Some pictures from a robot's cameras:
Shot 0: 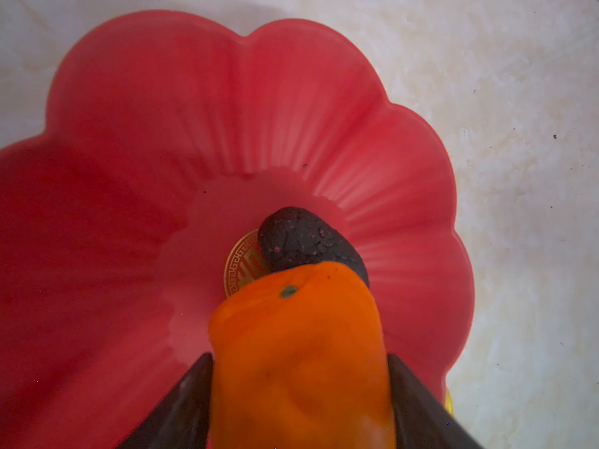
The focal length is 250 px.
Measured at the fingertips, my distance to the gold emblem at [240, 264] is 7.9 centimetres.
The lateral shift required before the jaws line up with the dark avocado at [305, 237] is 0.5 centimetres to the right.
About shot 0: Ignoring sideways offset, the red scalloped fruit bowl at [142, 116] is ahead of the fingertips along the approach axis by 5.8 centimetres.
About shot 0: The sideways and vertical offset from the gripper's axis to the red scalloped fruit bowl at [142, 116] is 6.7 centimetres to the left and 7.8 centimetres up.
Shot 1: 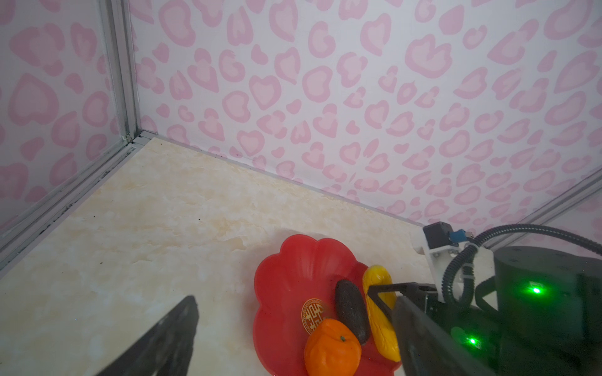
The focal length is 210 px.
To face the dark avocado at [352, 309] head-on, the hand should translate 9.9 centimetres to the right and 23.5 centimetres down.
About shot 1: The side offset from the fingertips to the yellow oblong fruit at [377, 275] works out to 15.0 centimetres to the right.
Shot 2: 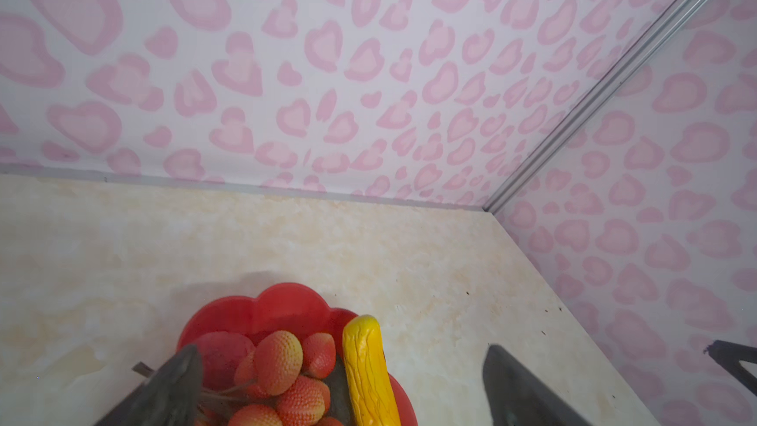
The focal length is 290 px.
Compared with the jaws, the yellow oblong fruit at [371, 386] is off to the right.
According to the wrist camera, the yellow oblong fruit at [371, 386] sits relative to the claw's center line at 19.5 centimetres down.
